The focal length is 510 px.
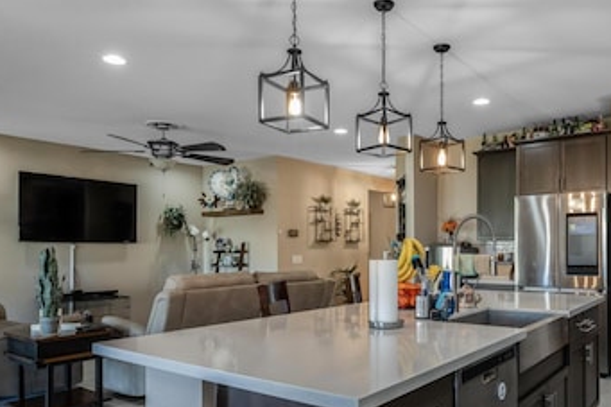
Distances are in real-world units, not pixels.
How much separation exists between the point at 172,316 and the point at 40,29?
2.12m

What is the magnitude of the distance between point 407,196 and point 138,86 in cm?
309

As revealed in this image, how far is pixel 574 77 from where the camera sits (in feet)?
13.4

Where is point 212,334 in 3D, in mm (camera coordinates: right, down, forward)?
(-361, 532, 2088)

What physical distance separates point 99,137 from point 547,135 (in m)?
5.39

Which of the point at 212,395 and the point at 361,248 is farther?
the point at 361,248

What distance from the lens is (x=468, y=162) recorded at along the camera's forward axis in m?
6.24

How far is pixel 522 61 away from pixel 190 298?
320cm

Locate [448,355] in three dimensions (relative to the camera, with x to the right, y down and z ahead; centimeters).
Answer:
(46, 48, 152)

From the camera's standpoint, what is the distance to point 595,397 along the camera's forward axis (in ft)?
9.97

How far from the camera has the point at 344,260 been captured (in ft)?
29.3

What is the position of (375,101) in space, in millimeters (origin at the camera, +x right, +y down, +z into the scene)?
(723, -995, 5122)

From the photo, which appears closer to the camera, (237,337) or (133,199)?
(237,337)

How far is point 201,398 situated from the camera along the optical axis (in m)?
1.54

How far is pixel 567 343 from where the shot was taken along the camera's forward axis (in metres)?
2.52

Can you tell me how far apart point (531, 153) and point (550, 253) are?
43.6 inches

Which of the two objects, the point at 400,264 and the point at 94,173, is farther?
the point at 94,173

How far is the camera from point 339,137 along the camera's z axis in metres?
6.65

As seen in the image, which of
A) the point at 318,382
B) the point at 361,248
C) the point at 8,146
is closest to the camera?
the point at 318,382

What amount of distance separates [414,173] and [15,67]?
156 inches

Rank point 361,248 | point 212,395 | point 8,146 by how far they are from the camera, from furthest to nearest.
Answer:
point 361,248 → point 8,146 → point 212,395

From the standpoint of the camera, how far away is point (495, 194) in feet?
19.1

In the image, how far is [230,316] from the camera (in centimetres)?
461
